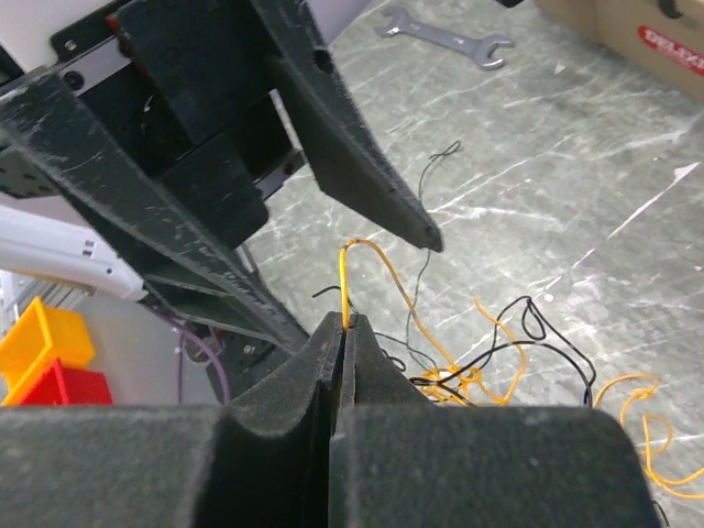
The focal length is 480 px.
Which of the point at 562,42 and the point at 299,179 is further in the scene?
the point at 299,179

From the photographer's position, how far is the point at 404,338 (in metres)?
0.512

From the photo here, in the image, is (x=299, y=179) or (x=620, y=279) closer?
(x=620, y=279)

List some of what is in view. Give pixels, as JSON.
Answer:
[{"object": "single yellow-orange wire", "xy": [341, 281]}]

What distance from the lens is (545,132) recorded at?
0.500 m

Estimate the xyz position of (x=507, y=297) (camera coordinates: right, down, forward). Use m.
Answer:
(0.154, 0.033, 0.467)

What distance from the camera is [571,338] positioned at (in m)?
0.424

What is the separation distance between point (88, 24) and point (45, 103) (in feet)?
0.094

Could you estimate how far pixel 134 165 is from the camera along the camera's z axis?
5.80 inches

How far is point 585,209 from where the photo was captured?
1.487 feet

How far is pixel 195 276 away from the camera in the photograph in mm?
176

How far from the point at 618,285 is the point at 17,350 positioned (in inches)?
33.90

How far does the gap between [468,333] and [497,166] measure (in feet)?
0.612

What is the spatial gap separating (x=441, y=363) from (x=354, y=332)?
15.02 inches

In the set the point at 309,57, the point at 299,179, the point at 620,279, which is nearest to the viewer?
the point at 309,57

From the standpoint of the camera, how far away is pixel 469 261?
50.0 cm

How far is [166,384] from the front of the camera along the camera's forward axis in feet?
2.215

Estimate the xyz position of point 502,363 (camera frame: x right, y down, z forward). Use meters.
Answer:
(0.143, 0.094, 0.449)
